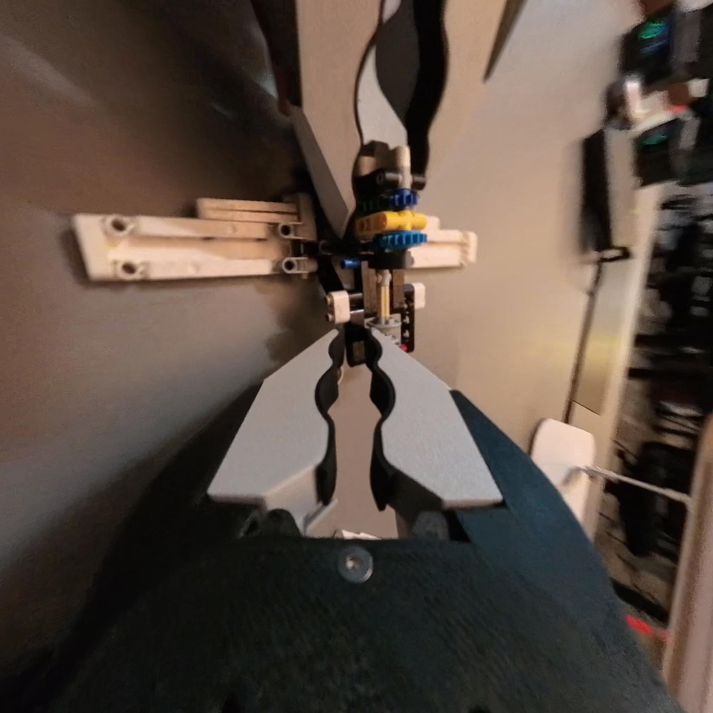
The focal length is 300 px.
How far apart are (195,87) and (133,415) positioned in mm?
148

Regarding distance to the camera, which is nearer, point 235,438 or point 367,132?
point 235,438

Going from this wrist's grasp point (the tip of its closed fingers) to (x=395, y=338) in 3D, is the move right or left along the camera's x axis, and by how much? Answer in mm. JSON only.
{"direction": "right", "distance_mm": 20}

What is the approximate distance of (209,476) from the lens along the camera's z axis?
68mm

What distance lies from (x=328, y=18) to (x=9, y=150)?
0.118 m

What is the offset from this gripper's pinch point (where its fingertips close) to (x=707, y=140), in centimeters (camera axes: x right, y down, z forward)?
(199.7, -121.3, 155.1)

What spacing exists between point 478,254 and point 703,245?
1955mm

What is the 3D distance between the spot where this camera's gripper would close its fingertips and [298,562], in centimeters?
11.4

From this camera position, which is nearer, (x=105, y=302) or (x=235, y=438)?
(x=235, y=438)

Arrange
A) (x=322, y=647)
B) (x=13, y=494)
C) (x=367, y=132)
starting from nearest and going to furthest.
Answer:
(x=322, y=647)
(x=13, y=494)
(x=367, y=132)

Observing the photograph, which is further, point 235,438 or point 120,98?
point 120,98

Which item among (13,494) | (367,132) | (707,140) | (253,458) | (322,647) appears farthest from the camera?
(707,140)

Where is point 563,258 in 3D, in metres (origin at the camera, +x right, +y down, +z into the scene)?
(0.233, -0.110, 0.336)

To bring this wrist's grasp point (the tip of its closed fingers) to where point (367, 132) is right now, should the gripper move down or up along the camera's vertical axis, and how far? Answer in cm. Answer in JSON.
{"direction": "up", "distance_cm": 12.4}

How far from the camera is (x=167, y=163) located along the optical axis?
0.130 meters

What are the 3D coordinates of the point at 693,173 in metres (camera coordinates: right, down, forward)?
(0.445, -0.242, 0.395)

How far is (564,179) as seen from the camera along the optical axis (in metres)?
0.324

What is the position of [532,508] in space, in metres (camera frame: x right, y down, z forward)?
(0.036, 0.031, 0.062)

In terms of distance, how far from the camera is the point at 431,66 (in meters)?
0.111

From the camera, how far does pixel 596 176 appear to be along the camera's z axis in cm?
33.8

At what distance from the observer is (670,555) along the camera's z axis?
5.109 feet

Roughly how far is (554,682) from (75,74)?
0.211 metres

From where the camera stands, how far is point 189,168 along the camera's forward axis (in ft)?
0.443

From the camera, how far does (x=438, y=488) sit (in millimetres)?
65

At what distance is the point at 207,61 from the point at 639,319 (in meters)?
3.565

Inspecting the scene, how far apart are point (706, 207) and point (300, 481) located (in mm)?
4335

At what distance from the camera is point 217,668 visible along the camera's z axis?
0.039 meters
